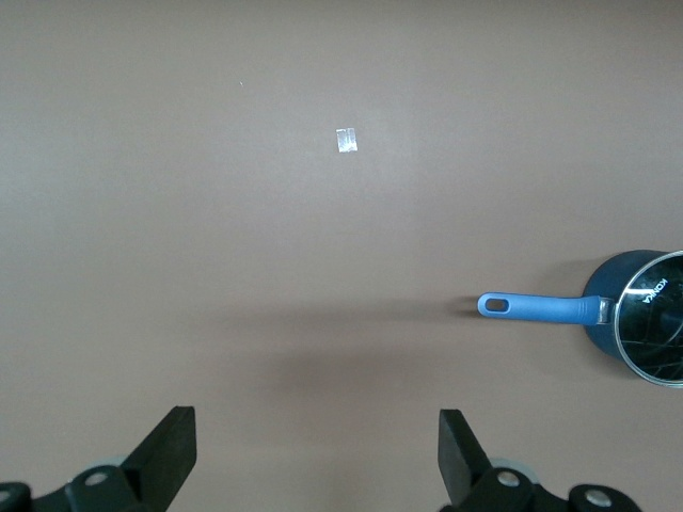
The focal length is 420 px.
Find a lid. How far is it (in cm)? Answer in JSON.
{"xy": [648, 314], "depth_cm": 51.0}
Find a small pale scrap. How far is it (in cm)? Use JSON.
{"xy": [347, 144], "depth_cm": 56.1}
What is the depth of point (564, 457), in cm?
61.3
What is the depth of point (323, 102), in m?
0.554
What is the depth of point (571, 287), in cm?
58.4
